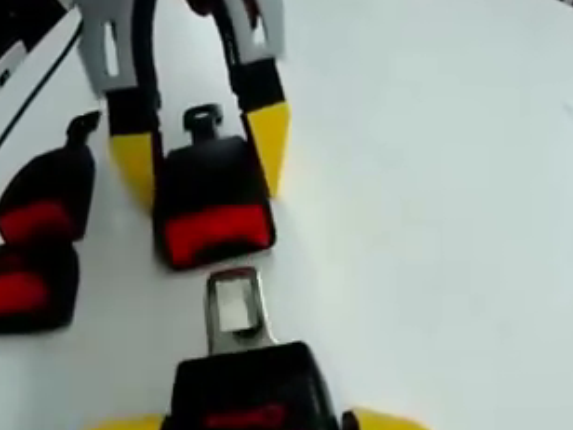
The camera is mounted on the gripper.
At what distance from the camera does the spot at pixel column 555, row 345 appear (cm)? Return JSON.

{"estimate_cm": 13.5}

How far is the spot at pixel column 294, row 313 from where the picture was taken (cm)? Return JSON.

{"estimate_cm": 15.7}

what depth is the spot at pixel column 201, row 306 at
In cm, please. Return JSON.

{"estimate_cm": 16.1}

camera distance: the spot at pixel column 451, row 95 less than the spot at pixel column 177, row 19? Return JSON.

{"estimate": true}

